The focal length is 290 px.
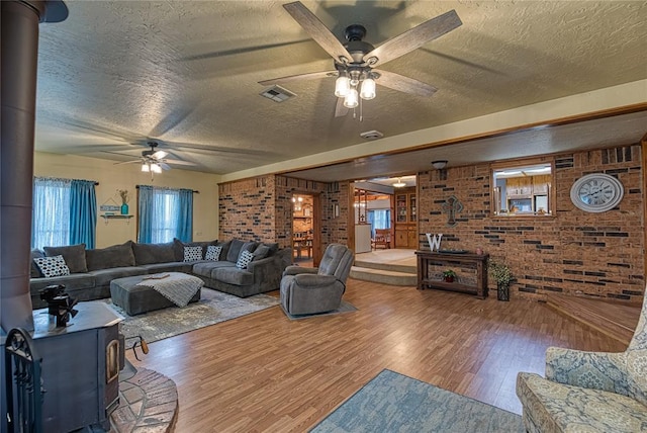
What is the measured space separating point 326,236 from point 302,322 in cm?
422

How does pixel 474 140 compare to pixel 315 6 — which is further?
pixel 474 140

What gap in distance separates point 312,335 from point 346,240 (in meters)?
4.31

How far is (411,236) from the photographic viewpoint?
10695 mm

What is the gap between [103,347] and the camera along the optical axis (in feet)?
5.47

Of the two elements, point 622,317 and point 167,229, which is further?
point 167,229

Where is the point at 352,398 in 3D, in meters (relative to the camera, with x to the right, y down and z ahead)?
(0.22, 1.36, 2.17)

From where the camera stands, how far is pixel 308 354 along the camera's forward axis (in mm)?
2871

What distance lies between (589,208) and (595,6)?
12.3 ft

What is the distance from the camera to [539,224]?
4.83 m

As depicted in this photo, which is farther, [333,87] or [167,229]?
[167,229]

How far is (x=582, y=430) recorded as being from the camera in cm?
119

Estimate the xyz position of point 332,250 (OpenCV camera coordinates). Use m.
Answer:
(0.13, 0.53, 4.50)

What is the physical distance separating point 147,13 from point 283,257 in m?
4.46

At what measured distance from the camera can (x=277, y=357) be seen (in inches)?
111

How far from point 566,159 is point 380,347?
427cm

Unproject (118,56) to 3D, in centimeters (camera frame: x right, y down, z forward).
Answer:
(-161, -126, 228)

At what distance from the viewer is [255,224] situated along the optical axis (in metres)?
7.03

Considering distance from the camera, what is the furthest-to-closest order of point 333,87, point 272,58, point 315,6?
point 333,87, point 272,58, point 315,6

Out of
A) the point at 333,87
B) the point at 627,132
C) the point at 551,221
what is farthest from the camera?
the point at 551,221

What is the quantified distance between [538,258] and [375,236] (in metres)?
6.42

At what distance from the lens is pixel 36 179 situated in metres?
5.16

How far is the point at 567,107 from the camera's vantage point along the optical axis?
2.93 meters
